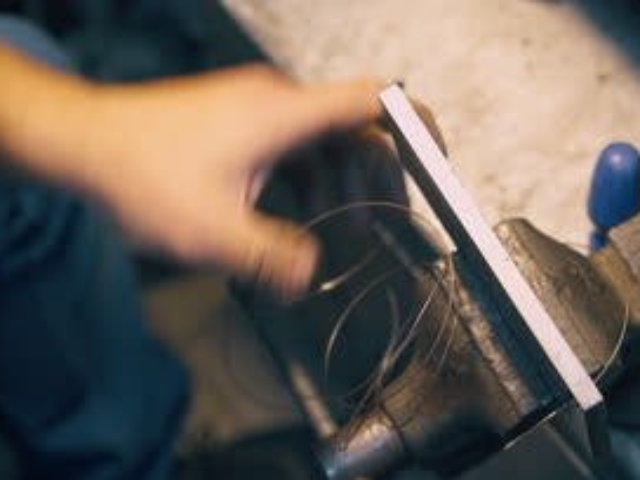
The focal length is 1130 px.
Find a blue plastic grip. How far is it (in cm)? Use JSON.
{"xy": [615, 189], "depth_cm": 57.7}
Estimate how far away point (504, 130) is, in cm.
64.0
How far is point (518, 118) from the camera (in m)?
0.642
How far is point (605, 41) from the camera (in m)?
0.657
